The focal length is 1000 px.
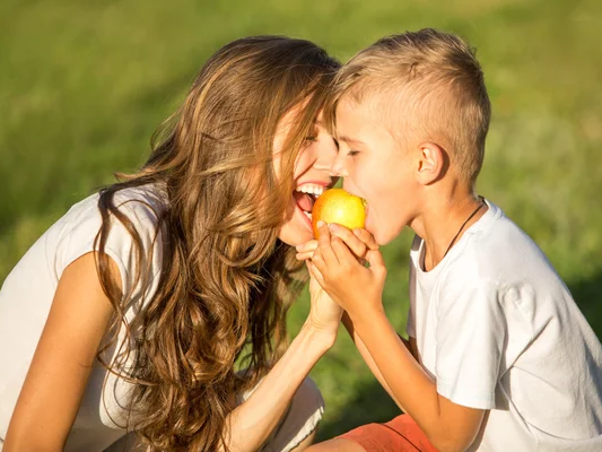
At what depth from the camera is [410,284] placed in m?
3.34

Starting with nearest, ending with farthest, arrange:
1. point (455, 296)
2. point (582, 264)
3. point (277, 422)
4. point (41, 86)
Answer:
point (455, 296) → point (277, 422) → point (582, 264) → point (41, 86)

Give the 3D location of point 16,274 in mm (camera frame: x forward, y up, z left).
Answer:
(3122, -149, 883)

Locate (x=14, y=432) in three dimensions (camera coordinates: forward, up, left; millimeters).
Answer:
(2895, -593, 825)

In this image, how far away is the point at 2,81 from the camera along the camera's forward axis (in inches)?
356

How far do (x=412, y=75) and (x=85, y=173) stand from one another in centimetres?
471

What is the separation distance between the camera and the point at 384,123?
2.97 meters

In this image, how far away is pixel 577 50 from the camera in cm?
926

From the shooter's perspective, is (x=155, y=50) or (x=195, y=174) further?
(x=155, y=50)

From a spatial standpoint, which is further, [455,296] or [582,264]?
[582,264]

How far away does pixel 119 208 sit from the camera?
3.02 meters

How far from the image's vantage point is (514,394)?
2878mm

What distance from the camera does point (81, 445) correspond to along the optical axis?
329 centimetres

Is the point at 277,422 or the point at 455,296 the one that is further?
the point at 277,422

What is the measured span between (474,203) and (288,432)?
1138mm

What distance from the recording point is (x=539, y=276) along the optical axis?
2.81 m

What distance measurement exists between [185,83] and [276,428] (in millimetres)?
6175

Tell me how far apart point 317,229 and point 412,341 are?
572mm

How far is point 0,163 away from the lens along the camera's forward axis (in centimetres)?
734

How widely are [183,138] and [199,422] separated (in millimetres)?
934

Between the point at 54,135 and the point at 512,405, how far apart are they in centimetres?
587

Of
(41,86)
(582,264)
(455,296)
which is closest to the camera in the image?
(455,296)

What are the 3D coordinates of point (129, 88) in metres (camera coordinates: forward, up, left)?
(9.20, 1.25, 1.57)
